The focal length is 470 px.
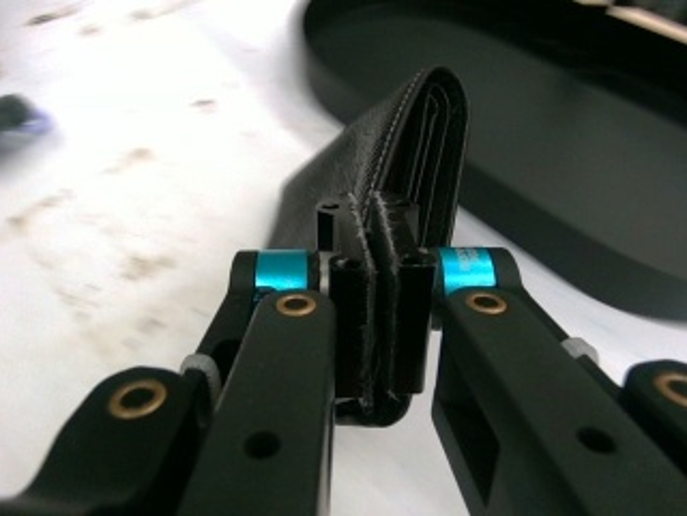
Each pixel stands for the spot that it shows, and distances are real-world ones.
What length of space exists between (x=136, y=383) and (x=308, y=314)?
0.03 meters

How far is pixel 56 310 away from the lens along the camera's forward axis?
0.19 meters

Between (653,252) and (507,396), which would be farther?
(653,252)

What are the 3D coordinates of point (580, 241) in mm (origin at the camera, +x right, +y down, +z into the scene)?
(92, -6, 184)

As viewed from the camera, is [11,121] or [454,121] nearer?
[454,121]

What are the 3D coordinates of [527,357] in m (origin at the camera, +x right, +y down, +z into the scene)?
(0.025, 0.014, 0.065)

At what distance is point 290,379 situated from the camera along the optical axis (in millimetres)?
61

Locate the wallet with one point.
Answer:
(419, 138)

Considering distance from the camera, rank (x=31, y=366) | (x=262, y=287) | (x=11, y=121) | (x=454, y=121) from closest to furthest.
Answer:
(x=262, y=287) < (x=454, y=121) < (x=31, y=366) < (x=11, y=121)

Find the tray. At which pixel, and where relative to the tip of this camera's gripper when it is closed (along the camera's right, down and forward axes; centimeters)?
(600, 183), offset (12.2, -4.3, 12.3)

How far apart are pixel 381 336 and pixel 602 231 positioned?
169 mm

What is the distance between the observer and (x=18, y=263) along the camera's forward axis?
0.21m

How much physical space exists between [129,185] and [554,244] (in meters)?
0.20

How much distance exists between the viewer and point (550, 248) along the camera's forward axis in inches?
7.75

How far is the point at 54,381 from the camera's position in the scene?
0.574 feet

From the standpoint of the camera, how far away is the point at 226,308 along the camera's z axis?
0.09 m

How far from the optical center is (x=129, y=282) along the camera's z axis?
201 mm

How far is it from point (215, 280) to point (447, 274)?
0.442 feet

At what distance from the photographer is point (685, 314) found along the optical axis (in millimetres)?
184
